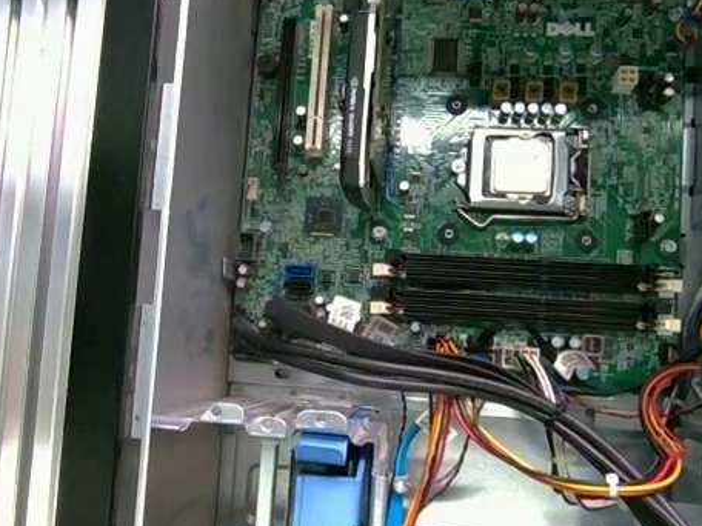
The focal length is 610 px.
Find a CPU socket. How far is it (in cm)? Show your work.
Position in the image: (516, 173)
Opposite edges: (456, 176), (587, 176)
Size in the image = 587 - 456 = 131 px
Physical size: about 7.2 cm
Distance from the camera = focal length * physical size / size in the image = 610 * 7.2 / 131 = 33.5 cm
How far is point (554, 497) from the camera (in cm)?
34.4
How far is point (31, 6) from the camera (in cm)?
40.4
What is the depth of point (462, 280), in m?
0.34
